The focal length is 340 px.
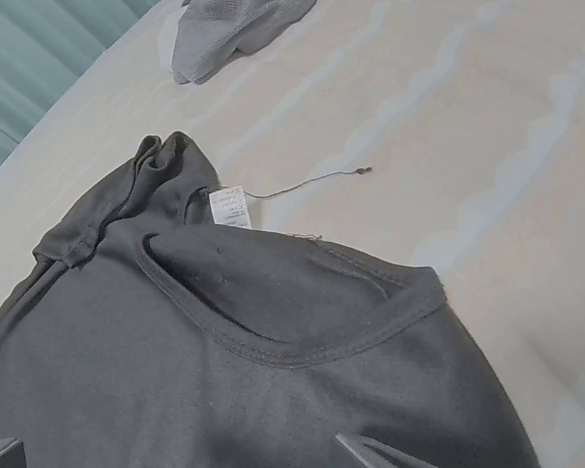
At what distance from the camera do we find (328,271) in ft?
0.494

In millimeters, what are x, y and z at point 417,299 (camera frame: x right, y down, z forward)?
(47, 23, 129)

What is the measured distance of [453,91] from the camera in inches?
7.33

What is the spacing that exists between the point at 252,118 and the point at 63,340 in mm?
220

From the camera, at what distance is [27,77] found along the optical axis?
1081 millimetres

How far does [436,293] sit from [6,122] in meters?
1.702

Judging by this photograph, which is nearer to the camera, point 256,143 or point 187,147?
point 256,143

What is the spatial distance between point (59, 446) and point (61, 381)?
1.84 inches

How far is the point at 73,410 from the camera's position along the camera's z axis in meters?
0.159

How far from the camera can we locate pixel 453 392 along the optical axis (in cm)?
10.8

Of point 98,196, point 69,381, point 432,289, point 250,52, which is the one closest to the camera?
point 432,289

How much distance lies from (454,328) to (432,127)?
0.105m

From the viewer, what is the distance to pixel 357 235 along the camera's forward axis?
0.527ft

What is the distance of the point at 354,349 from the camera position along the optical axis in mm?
128

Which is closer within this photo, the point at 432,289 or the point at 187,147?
the point at 432,289

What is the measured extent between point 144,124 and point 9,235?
310 millimetres

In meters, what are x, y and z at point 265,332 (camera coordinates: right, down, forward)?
(-0.011, 0.044, 0.149)

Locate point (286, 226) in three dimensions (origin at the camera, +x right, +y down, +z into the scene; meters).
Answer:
(-0.003, -0.004, 0.181)

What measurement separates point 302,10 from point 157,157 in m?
0.213

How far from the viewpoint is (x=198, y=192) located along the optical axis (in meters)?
0.214

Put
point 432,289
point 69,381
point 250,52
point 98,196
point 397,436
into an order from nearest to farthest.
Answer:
point 397,436, point 432,289, point 69,381, point 98,196, point 250,52

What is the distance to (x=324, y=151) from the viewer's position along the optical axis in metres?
0.200

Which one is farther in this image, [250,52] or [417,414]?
[250,52]
